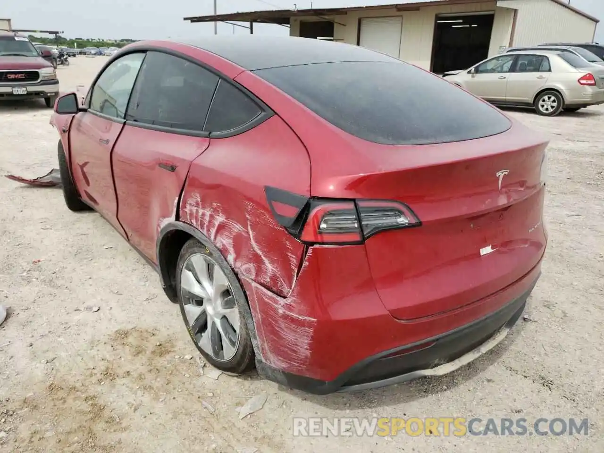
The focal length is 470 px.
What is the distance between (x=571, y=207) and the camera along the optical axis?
5.02m

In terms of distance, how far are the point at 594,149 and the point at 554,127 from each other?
2377mm

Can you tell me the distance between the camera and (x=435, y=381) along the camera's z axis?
2.44m

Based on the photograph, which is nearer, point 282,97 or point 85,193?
point 282,97

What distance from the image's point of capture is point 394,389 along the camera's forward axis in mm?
2393

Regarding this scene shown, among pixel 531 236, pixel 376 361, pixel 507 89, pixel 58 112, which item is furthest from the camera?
pixel 507 89

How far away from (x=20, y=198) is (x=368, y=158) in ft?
15.4

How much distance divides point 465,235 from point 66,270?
2.96 metres

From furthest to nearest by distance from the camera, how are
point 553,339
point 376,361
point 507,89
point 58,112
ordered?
1. point 507,89
2. point 58,112
3. point 553,339
4. point 376,361

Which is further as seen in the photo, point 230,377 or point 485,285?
point 230,377

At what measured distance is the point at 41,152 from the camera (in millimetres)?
7324

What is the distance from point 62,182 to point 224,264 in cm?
306

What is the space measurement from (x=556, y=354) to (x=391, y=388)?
101 cm

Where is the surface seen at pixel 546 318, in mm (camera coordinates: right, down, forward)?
(1546, 581, 2988)

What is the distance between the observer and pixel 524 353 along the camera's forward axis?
2650 mm

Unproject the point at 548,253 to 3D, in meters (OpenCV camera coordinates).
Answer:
(2.03, 0.22, 3.89)

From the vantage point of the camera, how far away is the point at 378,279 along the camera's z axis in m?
1.74

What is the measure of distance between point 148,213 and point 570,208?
4.36 metres

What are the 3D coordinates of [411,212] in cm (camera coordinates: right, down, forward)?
(40, -5, 174)

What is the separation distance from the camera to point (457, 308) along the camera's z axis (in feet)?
6.19

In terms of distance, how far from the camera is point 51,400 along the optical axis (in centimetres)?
228

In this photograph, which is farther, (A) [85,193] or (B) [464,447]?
(A) [85,193]

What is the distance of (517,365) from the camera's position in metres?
2.55
